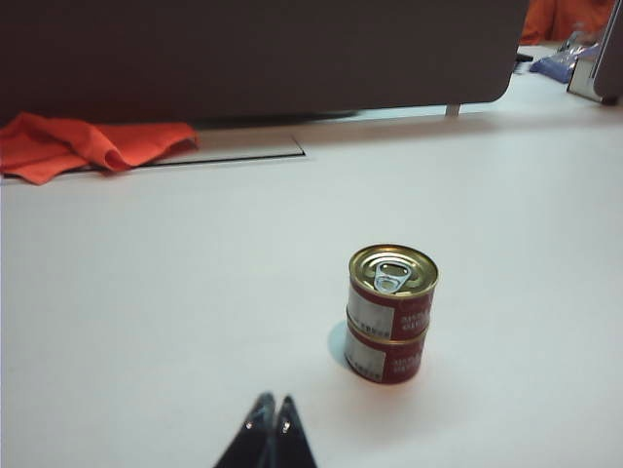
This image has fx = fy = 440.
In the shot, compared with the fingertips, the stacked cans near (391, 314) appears higher.
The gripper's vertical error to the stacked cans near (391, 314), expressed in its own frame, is 8.2 centimetres down.
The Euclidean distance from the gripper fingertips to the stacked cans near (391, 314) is 16.5 centimetres.
